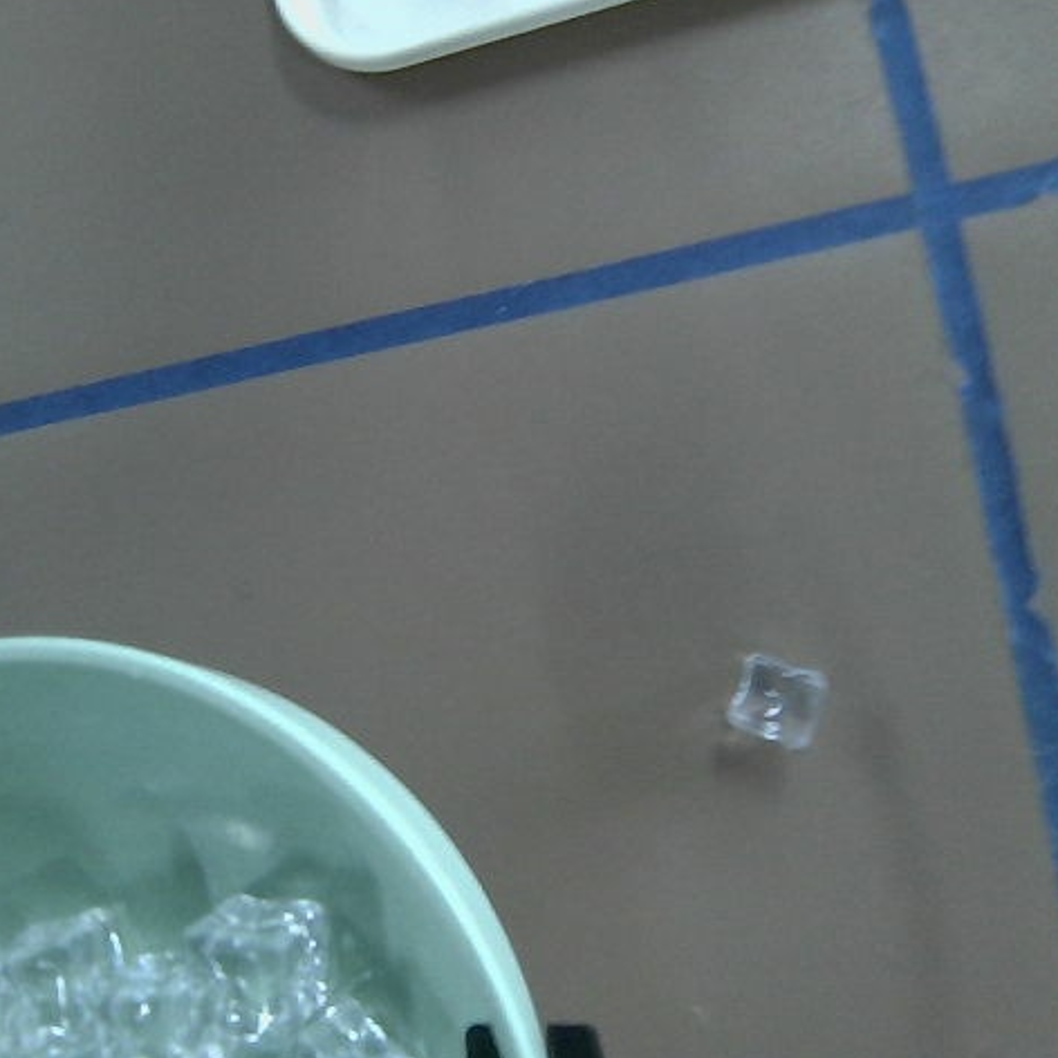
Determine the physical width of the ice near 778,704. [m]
0.021 metres
